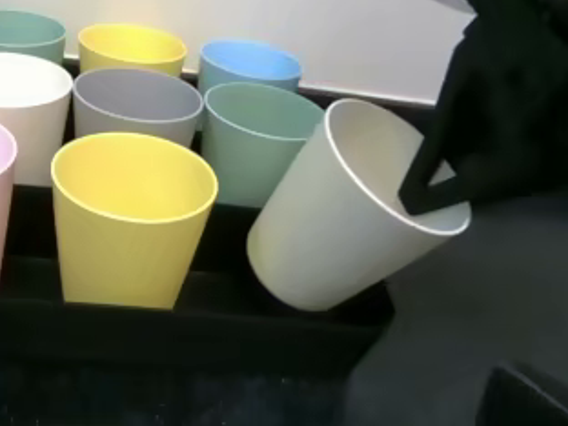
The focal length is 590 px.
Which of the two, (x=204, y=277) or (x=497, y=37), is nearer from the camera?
(x=497, y=37)

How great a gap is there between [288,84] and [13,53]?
0.637 ft

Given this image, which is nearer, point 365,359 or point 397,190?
point 397,190

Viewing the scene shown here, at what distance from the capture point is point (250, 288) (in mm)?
344

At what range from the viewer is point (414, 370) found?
336mm

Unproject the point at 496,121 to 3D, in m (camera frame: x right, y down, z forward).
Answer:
(0.075, -0.034, 0.232)

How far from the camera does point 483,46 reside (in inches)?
9.09

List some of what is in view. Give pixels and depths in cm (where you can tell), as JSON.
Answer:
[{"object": "yellow cup", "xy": [130, 213]}, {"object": "black tray", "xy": [128, 330], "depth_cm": 25.8}, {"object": "white cup", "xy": [339, 213], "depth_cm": 25.5}]

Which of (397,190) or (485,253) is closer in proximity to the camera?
(397,190)

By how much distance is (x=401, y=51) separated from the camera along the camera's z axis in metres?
0.522

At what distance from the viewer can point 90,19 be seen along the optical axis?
443mm

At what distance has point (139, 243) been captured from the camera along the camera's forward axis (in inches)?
9.23

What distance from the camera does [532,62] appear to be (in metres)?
0.216

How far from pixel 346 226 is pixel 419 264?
19.1cm

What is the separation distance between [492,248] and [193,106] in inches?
10.12

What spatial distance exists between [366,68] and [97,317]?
354 millimetres

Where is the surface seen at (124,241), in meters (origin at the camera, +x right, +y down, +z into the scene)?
(-0.065, 0.011, 0.233)

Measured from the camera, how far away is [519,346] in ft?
1.245
